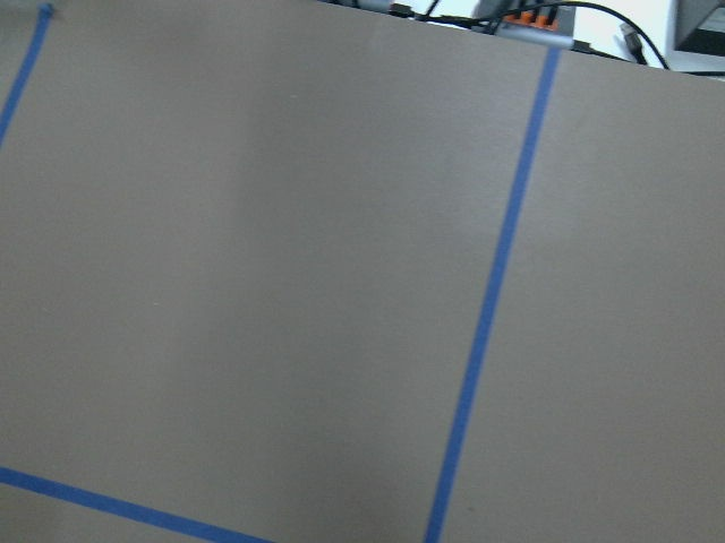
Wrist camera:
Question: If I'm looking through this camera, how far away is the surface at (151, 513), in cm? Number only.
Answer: 35.3

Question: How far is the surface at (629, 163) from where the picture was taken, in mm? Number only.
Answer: 384

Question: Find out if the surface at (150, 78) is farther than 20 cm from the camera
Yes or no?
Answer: yes

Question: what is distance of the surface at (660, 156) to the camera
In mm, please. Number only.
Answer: 384

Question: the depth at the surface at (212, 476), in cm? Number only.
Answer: 35.6

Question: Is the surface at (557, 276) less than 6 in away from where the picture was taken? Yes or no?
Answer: no

